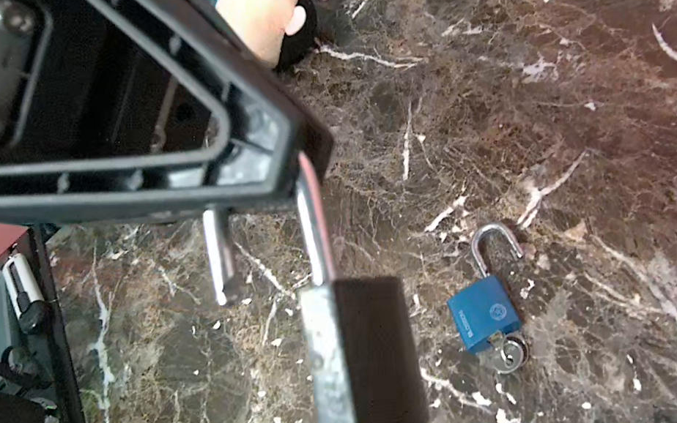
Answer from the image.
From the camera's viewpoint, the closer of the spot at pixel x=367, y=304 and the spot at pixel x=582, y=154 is the spot at pixel x=367, y=304.
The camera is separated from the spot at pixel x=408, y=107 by 45 centimeters.
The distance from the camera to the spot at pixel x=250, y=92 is 9 centimeters.
